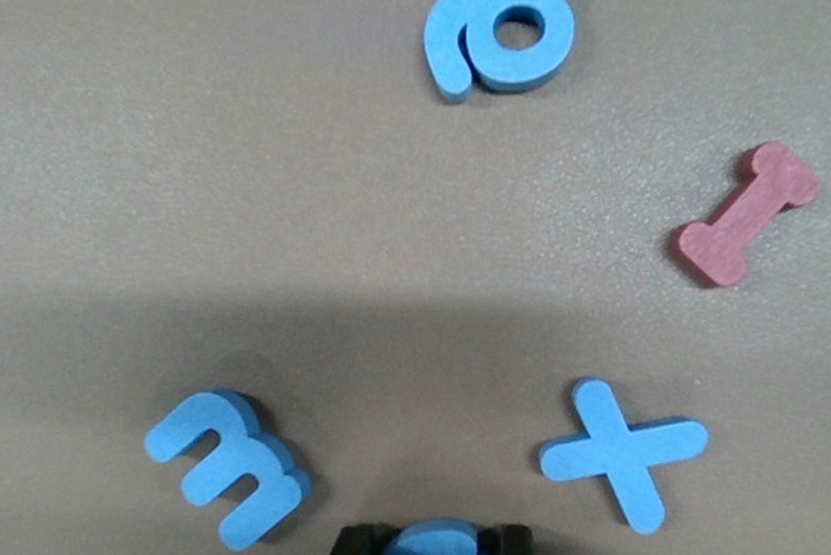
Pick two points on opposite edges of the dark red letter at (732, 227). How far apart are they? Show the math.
Real size ≈ 3.3 cm
Opposite edges: (691, 271), (798, 157)
Size in the image = √((798 - 691)² + (271 - 157)²) = 156 px
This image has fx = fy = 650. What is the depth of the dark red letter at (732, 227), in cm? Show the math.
Depth = focal length × real size / size in the image = 650 × 3.3 / 156 = 13.8 cm
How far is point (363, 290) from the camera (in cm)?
15.2
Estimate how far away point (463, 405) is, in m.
0.15
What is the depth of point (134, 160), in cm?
15.3
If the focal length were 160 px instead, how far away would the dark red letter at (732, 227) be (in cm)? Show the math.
Depth = focal length × real size / size in the image = 160 × 3.3 / 156 = 3.4 cm
